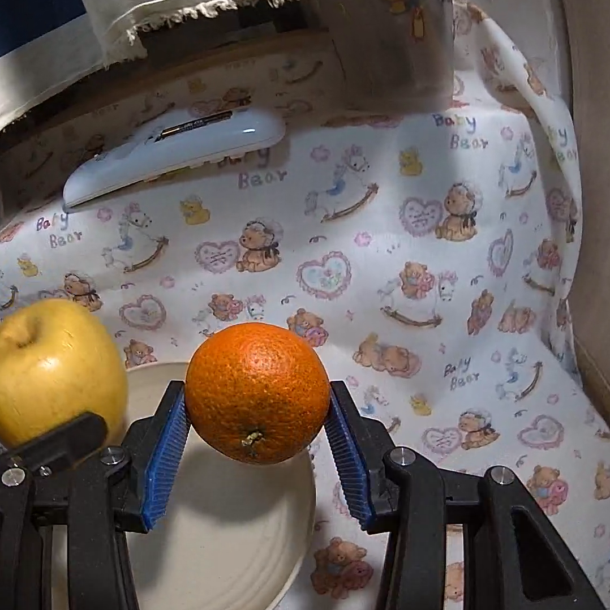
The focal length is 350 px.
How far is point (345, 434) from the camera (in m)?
0.090
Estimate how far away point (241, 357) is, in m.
0.099
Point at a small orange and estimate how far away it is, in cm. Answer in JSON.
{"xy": [255, 383], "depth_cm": 9.6}
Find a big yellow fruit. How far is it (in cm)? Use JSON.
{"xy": [51, 363], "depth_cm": 13.1}
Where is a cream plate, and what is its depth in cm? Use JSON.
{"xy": [214, 567], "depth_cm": 13.9}
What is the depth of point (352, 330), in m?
0.236
